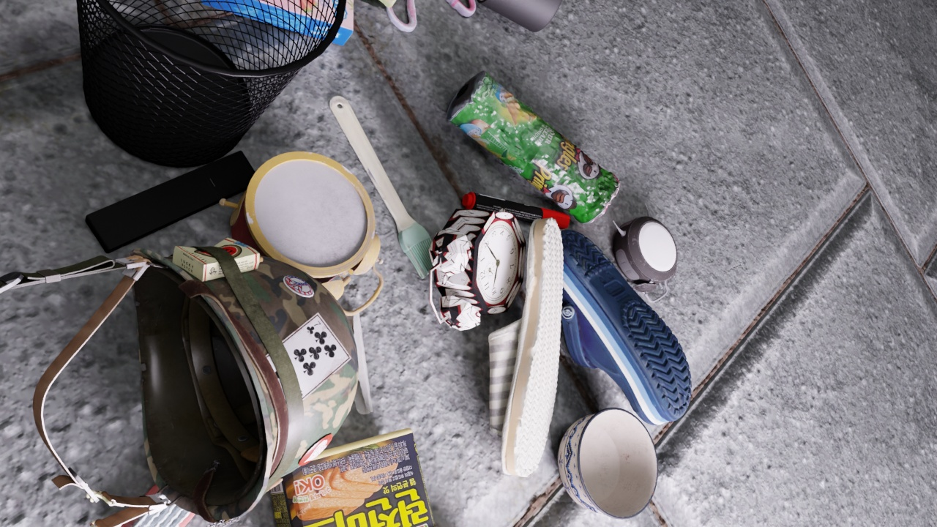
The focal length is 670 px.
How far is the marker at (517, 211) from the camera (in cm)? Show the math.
Opposite edges: (461, 198), (570, 221)
True size parallel to the image plane ≈ 13.2 cm
Size in pixels = √((570 − 461)² + (221 − 198)²) = 111 px
Distance = focal length × true size / size in pixels = 670 × 13.2 / 111 = 79.7 cm
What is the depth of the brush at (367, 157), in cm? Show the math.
Opposite edges: (337, 96), (428, 273)
True size parallel to the image plane ≈ 21.4 cm
Size in pixels = √((428 − 337)² + (273 − 96)²) = 199 px
Distance = focal length × true size / size in pixels = 670 × 21.4 / 199 = 72.1 cm
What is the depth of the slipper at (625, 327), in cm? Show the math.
Opposite edges: (562, 269), (687, 408)
True size parallel to the image plane ≈ 21.9 cm
Size in pixels = √((687 − 562)² + (408 − 269)²) = 187 px
Distance = focal length × true size / size in pixels = 670 × 21.9 / 187 = 78.5 cm
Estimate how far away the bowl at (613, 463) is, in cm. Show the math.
Opposite edges: (608, 408), (609, 516)
True size parallel to the image plane ≈ 12.0 cm
Size in pixels = √((609 − 608)² + (516 − 408)²) = 108 px
Distance = focal length × true size / size in pixels = 670 × 12.0 / 108 = 74.4 cm
